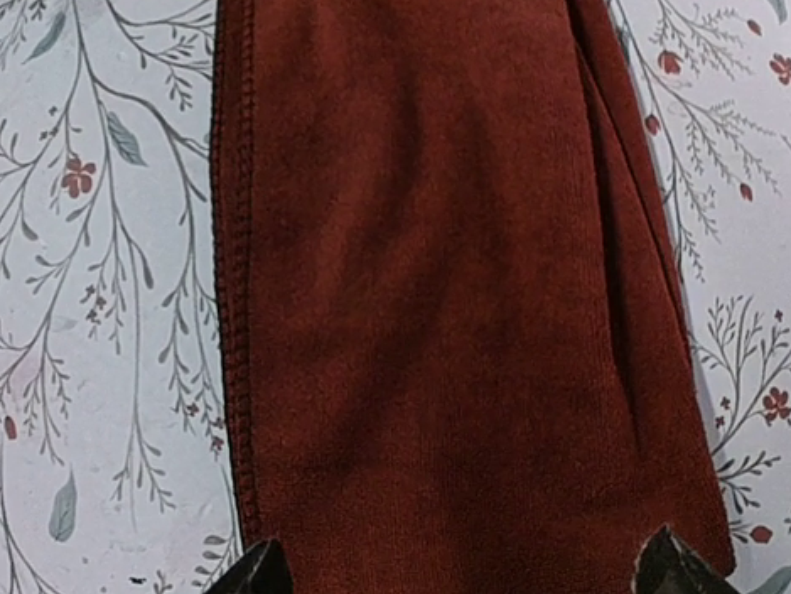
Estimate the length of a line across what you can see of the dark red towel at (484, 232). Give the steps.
Physical size ≈ 14.5 cm
Endpoints: (218, 279), (660, 202)
Size in pixels = √((660 − 218)² + (279 − 202)²) = 449 px
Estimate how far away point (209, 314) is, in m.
0.17
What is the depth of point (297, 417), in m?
0.15
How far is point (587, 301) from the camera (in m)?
0.17
